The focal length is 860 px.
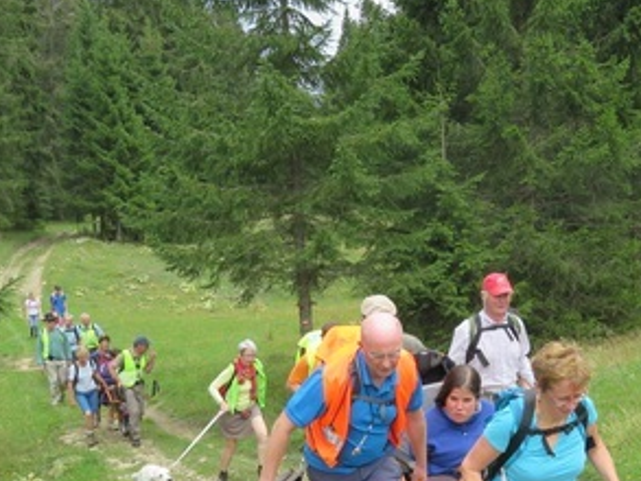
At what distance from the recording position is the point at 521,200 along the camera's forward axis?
49.7ft

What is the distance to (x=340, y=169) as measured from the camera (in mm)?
13605

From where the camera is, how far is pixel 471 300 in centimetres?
1461

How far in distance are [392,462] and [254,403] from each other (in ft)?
20.0

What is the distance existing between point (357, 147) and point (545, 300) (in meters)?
4.21

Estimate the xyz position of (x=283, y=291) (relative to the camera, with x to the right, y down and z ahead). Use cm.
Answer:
(-62, 92, 1546)

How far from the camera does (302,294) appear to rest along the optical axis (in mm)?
14813

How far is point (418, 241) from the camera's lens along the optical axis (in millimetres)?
14130

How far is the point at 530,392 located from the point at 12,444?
14178mm

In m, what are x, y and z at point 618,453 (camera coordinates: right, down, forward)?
(3.15, 2.25, 8.69)

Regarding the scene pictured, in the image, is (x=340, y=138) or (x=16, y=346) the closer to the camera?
(x=340, y=138)

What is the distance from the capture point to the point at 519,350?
7388 mm

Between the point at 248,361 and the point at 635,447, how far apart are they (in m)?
5.11

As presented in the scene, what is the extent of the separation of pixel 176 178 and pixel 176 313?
20055 mm

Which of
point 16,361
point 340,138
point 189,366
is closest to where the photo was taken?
point 340,138

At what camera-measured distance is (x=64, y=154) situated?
55.8 m

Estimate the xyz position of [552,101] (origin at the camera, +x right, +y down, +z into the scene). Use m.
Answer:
(3.99, -2.39, 14.75)

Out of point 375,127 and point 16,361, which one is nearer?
point 375,127

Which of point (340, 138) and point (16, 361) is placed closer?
point (340, 138)

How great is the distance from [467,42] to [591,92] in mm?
2334

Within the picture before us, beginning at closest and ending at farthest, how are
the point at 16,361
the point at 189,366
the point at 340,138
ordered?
the point at 340,138, the point at 189,366, the point at 16,361

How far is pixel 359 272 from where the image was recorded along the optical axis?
1446cm

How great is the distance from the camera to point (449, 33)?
50.6ft
